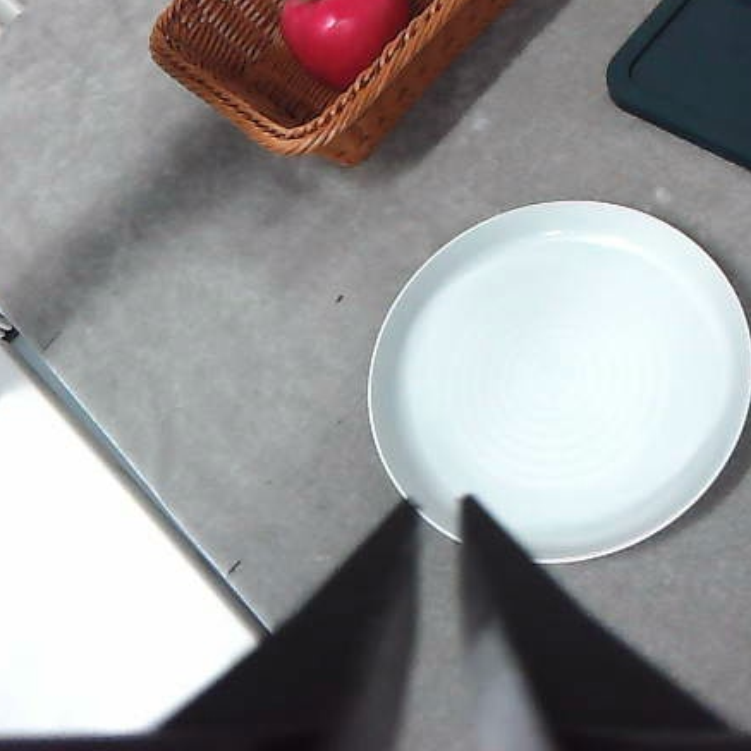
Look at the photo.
**Test item: indicate whether the plate seen at (561, 375) is located left or right of the gripper. Tell me briefly.**
Right for the plate seen at (561, 375).

**In gripper-forward terms, how far away is the plate seen at (561, 375) from the tips? Tell me briefly.**
Still 24.6 centimeters.

